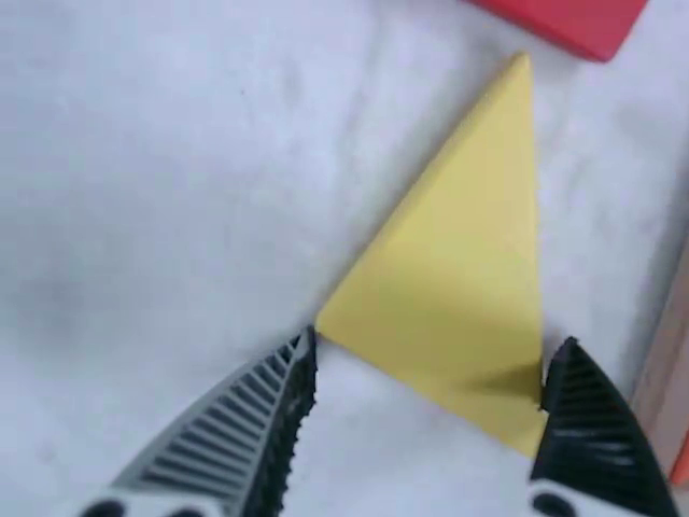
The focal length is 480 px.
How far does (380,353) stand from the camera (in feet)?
0.393

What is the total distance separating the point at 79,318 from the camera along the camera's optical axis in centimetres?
12.0

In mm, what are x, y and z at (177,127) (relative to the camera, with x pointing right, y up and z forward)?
(-36, 29, 103)

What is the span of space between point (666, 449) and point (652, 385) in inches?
0.76

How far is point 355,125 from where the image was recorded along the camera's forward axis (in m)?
0.102

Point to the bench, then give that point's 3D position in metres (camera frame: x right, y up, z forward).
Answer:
[141,162], at (-0.044, 0.022, 0.106)

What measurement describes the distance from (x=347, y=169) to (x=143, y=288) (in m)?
0.056

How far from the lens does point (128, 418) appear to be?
0.428 feet

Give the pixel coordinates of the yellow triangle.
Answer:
[463, 280]

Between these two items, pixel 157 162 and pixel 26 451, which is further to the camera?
pixel 26 451

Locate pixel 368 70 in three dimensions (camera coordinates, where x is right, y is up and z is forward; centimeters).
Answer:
(0.5, 3.9, 9.8)

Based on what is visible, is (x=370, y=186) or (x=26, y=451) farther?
(x=26, y=451)

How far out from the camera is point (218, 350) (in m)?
0.123

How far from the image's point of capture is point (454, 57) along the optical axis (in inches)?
3.85

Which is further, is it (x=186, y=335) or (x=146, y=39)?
(x=186, y=335)

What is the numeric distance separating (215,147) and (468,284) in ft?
0.212

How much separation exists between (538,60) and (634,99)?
0.022m

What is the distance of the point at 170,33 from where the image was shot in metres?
0.097

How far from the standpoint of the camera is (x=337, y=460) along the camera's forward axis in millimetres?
135
